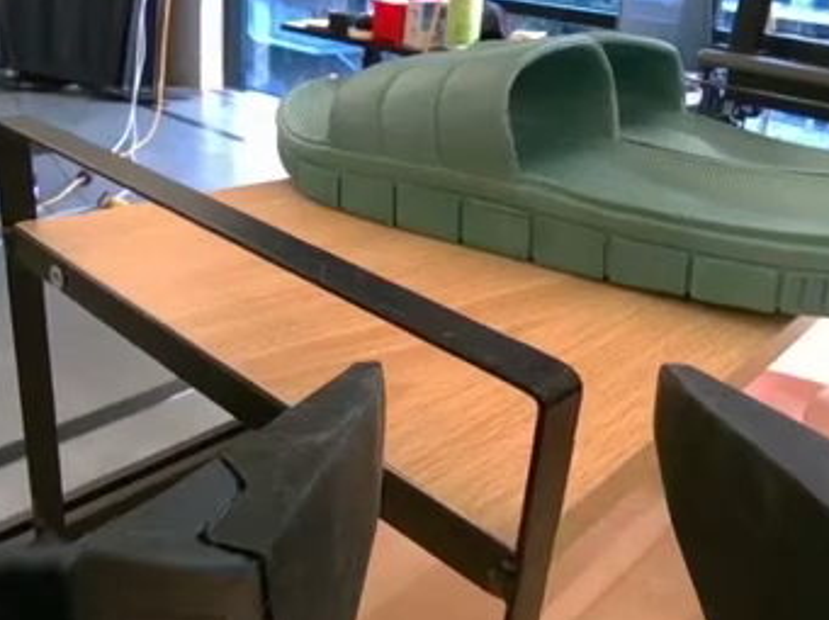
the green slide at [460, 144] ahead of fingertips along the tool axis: 0.133 meters
